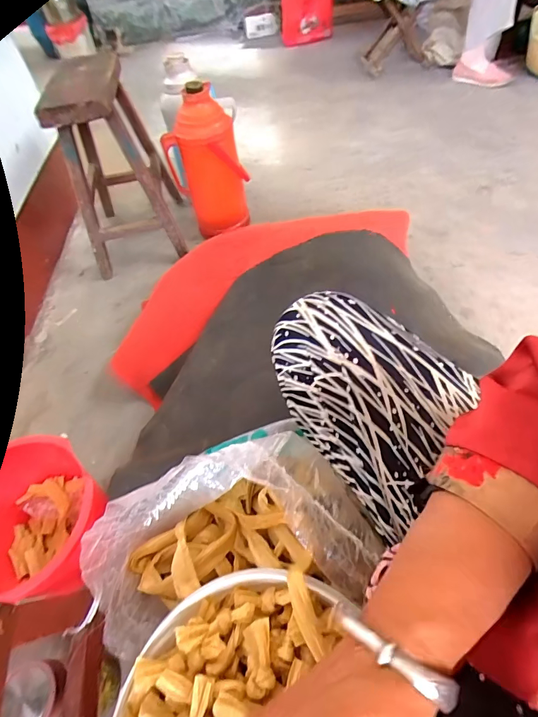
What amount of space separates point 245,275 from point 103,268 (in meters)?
0.610

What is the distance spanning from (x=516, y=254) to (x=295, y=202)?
25.53 inches

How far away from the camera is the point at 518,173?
129.5 centimetres

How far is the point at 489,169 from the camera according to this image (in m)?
1.297

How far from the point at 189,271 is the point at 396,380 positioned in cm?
59.6

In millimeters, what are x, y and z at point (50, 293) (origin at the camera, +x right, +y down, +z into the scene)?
(-634, -189, 1140)

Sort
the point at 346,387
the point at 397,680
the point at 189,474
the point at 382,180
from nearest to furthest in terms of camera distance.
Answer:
the point at 397,680 < the point at 346,387 < the point at 189,474 < the point at 382,180

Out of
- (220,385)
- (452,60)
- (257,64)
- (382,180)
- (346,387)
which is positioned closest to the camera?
(346,387)

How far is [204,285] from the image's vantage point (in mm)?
833

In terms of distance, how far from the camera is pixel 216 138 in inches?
38.55

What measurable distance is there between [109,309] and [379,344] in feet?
2.883

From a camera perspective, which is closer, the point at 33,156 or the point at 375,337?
the point at 375,337

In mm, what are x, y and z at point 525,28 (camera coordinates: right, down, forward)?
(1199, -1542, 1838)

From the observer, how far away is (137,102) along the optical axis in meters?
1.872

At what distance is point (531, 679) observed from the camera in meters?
0.176

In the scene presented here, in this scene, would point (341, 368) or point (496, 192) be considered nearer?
point (341, 368)

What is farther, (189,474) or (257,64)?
(257,64)

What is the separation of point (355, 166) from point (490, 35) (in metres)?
0.995

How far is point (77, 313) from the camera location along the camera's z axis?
1.069 m

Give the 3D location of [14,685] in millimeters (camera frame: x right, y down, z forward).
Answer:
(-282, 363, 437)

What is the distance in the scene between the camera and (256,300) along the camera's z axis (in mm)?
709

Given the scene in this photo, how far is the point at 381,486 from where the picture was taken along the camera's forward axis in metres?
0.369

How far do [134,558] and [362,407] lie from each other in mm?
397
